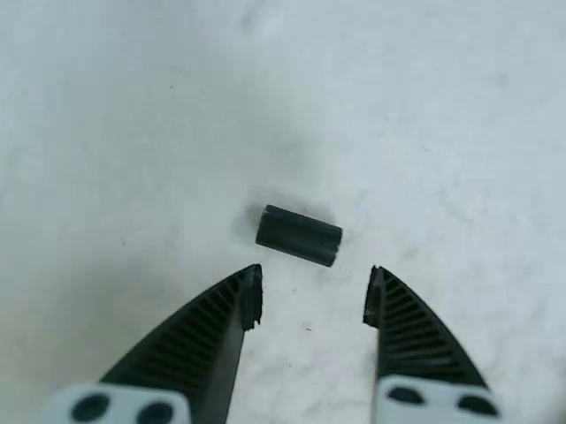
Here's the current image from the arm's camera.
From the lens, the sleeve at pixel x=299, y=235 is about 16 cm away.
The segment joining point x=424, y=134 and the sleeve at pixel x=299, y=235 has a length of 7 cm.
Of point x=424, y=134 and point x=411, y=301, the one in front from the camera's view is point x=411, y=301.
Point x=71, y=83 lies at roughly 17 cm from the camera.
The straight-line distance between point x=411, y=301 and point x=8, y=30 is 20 cm.
